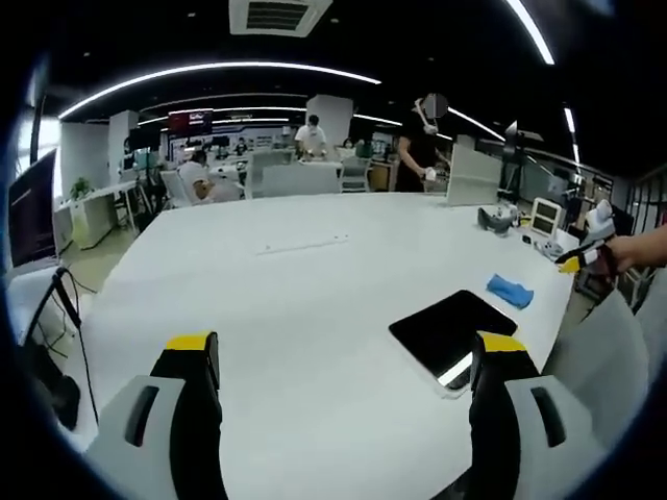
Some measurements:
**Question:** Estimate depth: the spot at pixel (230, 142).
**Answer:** 182.0 in or so.

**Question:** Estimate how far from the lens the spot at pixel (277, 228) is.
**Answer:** Depth: 28.6 in.

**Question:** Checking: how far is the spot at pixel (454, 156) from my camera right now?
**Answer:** Approximately 40.7 in.

